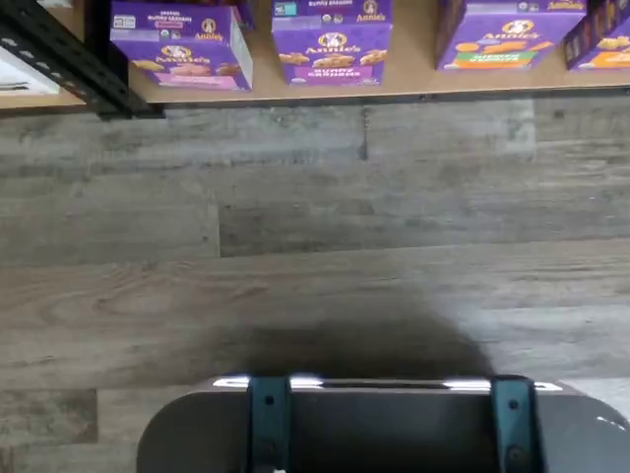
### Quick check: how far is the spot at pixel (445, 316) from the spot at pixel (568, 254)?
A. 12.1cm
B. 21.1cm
B

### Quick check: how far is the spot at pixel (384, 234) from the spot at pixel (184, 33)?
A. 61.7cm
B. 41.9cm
B

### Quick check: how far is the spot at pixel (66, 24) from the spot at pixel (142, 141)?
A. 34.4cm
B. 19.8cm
B

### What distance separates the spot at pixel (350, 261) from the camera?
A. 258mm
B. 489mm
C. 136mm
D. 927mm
D

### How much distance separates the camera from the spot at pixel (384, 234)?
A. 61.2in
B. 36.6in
B

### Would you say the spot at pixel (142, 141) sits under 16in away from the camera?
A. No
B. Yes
A

